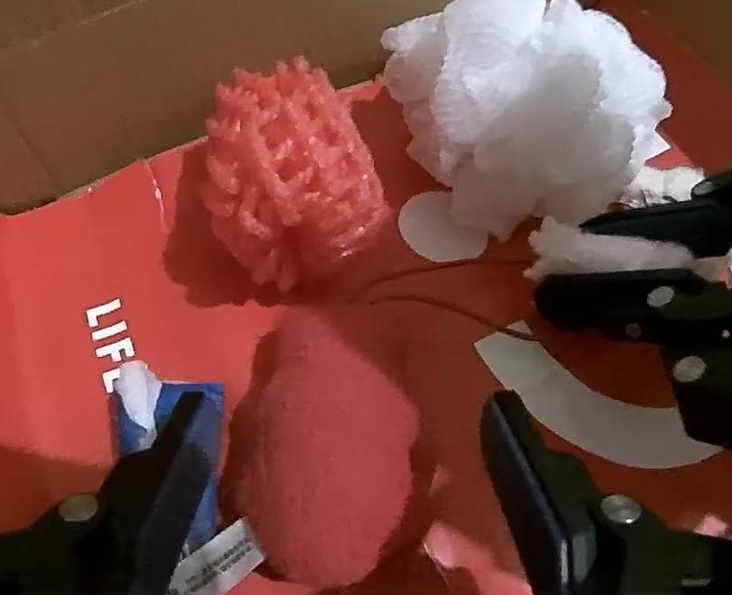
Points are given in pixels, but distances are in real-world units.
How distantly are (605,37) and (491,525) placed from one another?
0.15 m

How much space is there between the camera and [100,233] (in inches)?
7.21

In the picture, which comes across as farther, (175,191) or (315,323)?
(175,191)

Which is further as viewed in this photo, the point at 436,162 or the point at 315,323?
the point at 436,162

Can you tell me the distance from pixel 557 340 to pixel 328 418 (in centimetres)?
8.2

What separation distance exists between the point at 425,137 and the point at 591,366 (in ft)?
0.30

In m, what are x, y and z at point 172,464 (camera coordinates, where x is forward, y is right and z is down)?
(0.091, -0.034, 0.030)

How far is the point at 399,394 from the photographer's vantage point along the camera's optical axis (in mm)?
138

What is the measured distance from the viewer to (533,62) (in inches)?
5.74

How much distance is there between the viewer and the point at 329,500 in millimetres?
119

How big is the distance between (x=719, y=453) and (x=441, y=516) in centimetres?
9.7

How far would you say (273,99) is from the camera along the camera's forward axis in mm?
137

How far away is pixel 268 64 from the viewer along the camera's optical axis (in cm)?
18.9

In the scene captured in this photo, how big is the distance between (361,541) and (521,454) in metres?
0.05

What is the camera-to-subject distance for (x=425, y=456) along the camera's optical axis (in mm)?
150

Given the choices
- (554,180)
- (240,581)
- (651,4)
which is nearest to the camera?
(240,581)

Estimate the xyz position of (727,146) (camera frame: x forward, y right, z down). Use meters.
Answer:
(0.200, 0.162, -0.064)

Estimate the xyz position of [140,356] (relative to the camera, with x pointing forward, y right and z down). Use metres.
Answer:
(0.163, -0.071, 0.019)

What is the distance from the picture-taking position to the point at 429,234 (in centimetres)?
18.4

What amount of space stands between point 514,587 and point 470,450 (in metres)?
0.04

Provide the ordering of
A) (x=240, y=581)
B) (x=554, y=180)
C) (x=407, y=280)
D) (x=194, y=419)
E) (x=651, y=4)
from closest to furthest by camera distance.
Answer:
(x=194, y=419)
(x=240, y=581)
(x=554, y=180)
(x=407, y=280)
(x=651, y=4)

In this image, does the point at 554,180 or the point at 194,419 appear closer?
the point at 194,419

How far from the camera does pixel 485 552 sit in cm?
13.8
